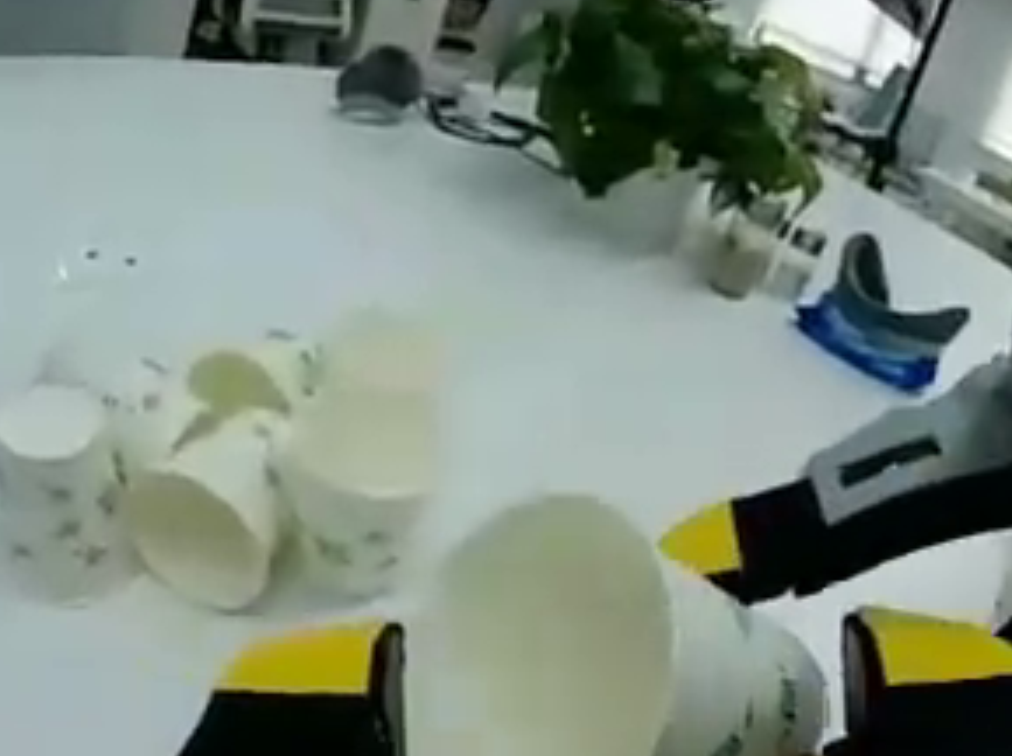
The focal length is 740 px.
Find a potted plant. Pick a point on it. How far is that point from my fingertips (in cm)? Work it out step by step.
Where the fingertips would meet: at (605, 565), depth ~ 12.4 cm
Potted plant: at (656, 106), depth ~ 76.4 cm
Ahead = object depth - fingertip depth = 76.4 - 12.4 = 64.0 cm
Right of the fingertips ~ 4.2 cm
Down from the fingertips ~ -23.3 cm
Total distance = sqrt(ahead**2 + right**2 + down**2) = sqrt(64.0**2 + 4.2**2 + (-23.3)**2) = 68.2 cm
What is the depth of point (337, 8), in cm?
264.6
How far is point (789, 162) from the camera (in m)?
0.818
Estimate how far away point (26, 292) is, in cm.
40.1
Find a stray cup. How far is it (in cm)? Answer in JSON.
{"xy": [197, 509], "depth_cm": 26.5}
